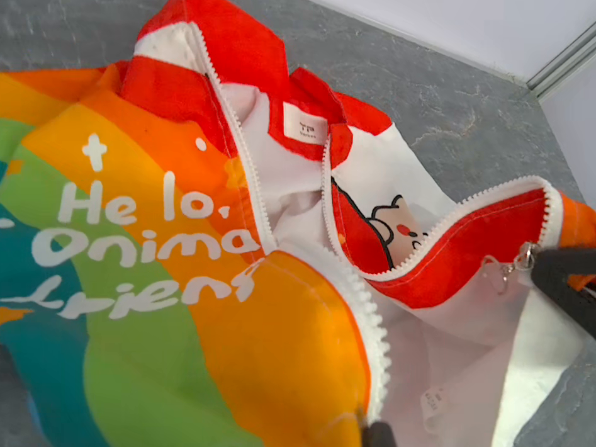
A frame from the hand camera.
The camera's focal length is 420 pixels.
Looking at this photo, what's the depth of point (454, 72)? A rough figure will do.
approx. 63 centimetres
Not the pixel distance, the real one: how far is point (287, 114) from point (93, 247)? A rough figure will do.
approx. 19 centimetres
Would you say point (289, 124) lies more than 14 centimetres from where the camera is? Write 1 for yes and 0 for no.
1
